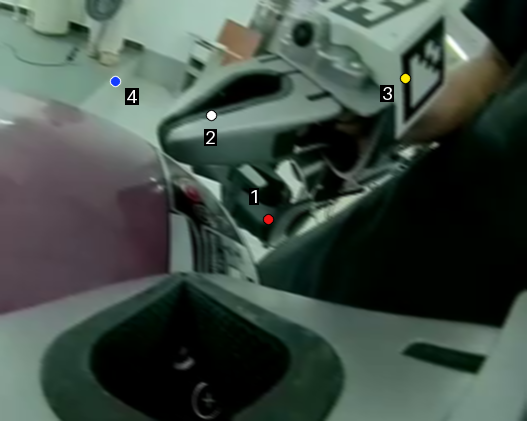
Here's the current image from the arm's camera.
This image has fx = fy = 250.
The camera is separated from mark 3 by 133 mm.
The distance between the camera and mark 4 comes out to 1605 mm.
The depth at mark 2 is 138 mm.
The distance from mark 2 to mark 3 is 117 mm.
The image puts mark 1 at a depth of 1089 mm.
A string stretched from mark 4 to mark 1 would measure 1709 mm.
